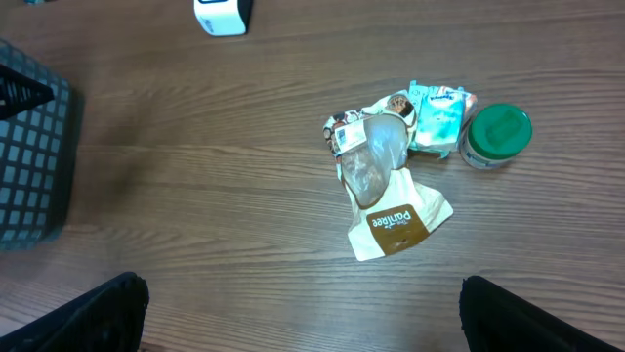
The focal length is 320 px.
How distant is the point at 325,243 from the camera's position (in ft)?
1.583

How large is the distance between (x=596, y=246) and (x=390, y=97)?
319 millimetres

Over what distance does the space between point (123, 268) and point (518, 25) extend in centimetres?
76.9

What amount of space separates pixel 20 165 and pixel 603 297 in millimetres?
884

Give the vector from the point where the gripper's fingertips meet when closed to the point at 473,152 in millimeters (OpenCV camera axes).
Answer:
(208, -63, 308)

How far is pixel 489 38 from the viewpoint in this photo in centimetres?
48.0

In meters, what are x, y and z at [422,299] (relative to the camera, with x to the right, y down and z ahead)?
(0.153, 0.171, 0.430)

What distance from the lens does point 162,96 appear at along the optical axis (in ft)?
2.071

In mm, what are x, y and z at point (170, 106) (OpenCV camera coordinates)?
(-274, -134, 620)

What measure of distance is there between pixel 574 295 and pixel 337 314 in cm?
29.9

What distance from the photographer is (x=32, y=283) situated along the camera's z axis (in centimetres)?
62.5

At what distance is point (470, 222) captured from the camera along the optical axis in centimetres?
43.4

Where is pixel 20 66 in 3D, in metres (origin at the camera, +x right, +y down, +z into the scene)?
(-0.510, -0.189, 0.553)

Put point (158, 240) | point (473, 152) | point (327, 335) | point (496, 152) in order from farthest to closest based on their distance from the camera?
point (158, 240) > point (327, 335) > point (473, 152) > point (496, 152)

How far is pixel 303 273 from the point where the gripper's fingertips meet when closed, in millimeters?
404

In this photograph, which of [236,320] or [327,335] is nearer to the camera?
[327,335]

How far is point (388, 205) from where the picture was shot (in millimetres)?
412

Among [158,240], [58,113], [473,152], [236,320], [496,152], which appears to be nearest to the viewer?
[496,152]

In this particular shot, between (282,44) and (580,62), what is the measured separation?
1.501 feet

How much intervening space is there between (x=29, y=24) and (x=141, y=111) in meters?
0.476

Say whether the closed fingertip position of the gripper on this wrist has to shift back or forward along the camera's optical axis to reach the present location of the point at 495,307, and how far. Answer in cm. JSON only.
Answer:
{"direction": "back", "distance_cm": 1.8}

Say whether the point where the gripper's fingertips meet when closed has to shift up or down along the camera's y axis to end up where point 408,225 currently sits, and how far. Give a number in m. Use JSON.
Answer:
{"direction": "down", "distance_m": 0.031}

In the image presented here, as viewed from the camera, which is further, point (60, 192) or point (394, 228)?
point (60, 192)

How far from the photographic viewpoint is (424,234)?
1.373ft

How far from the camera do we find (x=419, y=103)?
46.0 centimetres

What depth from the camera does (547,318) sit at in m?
0.067

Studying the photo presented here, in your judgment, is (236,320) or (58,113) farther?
(58,113)
